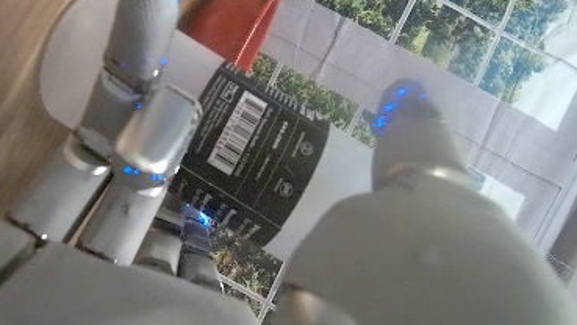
I want to know how far the point at [261, 157] is from the camera. [metres] Round it. Answer in JSON. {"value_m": 0.12}
How far off is pixel [422, 78] from whoever took this picture? [metres] Round it. Answer in JSON. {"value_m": 0.86}
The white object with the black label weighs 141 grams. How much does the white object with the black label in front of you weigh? 141 grams
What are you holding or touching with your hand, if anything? I appear to be holding a white object with a black barcode label.
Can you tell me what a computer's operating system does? It manages the computer's hardware and lets other programs run.
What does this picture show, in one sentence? It shows a grey robotic hand with blue lights around a white object with a black label, in front of a printed picture of windows and trees.
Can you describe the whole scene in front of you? My grey robotic fingers, dotted with small blue lights, are around a white object with a black label and a barcode. A red item is near the top, and behind everything is a sheet printed with windows and green trees. A brown, wood-like surface shows at the left.
